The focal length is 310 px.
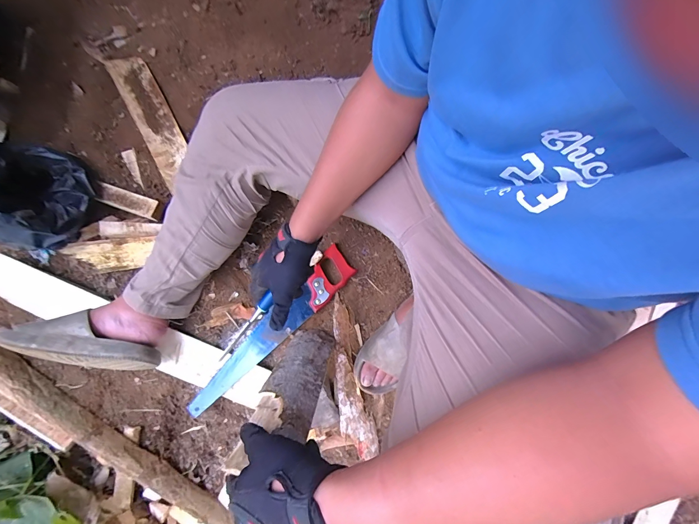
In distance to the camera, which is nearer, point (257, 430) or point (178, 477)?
point (257, 430)

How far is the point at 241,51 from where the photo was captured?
2.415ft

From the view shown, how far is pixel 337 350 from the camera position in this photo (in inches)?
26.77

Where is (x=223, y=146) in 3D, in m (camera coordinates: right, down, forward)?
(-0.217, -0.198, 0.537)

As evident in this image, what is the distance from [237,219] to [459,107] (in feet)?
1.51

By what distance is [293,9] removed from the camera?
0.68 metres

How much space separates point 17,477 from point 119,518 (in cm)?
24.2

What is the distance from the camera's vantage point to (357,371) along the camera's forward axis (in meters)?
0.66

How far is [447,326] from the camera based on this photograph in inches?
13.68

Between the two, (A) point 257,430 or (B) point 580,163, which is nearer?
(B) point 580,163

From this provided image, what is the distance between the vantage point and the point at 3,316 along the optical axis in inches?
28.75

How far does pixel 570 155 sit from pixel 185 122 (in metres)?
0.83

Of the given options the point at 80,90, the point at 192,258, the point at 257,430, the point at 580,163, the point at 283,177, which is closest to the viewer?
the point at 580,163

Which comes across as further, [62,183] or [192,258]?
[62,183]

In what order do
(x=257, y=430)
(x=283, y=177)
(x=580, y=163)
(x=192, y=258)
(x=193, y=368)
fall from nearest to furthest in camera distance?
(x=580, y=163)
(x=257, y=430)
(x=283, y=177)
(x=192, y=258)
(x=193, y=368)

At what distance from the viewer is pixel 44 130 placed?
0.83m

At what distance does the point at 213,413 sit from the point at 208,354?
5.60 inches

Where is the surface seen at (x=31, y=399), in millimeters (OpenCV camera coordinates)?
(-685, 296, 673)

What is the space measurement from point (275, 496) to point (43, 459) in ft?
2.86

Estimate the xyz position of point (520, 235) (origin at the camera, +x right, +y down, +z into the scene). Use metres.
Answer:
(0.151, -0.023, 0.276)

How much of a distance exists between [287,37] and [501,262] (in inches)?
27.79

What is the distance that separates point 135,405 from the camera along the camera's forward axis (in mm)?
714

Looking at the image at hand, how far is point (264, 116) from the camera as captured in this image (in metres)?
0.52
